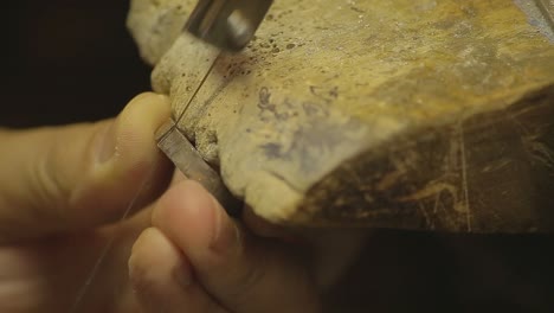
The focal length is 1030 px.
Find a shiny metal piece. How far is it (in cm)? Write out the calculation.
Pixel: (194, 165)
Endpoints: (160, 127), (239, 214)
Size in pixels = √((239 - 160)² + (214 - 127)²) = 118 px
Actual size ≈ 2.4 cm
Depth = focal length × actual size / size in pixels = 1030 × 2.4 / 118 = 20.9 cm
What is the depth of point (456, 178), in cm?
19.0
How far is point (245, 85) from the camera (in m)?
0.206
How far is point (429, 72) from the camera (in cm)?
19.7
